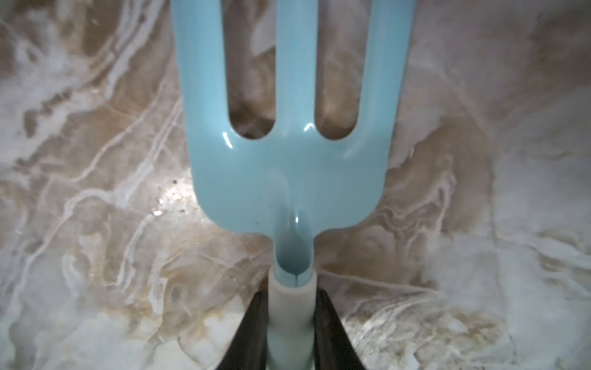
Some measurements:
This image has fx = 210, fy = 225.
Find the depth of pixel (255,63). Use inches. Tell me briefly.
2.6 inches.

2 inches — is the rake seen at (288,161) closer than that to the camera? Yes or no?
No.

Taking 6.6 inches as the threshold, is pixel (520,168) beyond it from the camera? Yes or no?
No.

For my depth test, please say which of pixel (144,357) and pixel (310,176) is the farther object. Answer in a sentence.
My answer is pixel (144,357).

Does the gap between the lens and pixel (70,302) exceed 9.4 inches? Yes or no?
No.

